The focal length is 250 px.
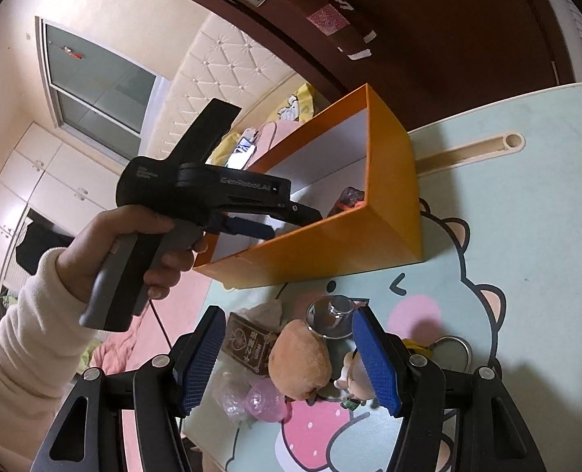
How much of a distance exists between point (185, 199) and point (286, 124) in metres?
0.630

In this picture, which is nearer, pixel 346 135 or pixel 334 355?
pixel 334 355

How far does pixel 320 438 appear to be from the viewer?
0.423 ft

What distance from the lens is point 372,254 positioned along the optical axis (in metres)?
0.153

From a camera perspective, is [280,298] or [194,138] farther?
[280,298]

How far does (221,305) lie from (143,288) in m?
0.192

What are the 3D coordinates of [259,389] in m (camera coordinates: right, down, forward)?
(-0.025, 0.124, 0.176)

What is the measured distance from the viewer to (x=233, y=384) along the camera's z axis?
195mm

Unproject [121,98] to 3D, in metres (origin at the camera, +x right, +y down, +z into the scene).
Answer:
(-0.942, -0.789, 1.019)

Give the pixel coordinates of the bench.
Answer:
(533,226)

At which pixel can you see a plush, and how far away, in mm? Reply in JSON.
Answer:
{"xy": [300, 359], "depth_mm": 143}

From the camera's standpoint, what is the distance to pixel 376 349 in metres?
0.082

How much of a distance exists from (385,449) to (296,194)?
0.274m

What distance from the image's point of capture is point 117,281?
0.469 feet

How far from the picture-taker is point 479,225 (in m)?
0.124

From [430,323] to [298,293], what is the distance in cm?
12.8

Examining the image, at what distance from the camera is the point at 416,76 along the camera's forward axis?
1.763 ft

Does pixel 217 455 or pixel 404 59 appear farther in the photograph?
pixel 404 59

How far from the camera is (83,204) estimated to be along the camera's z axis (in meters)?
1.458
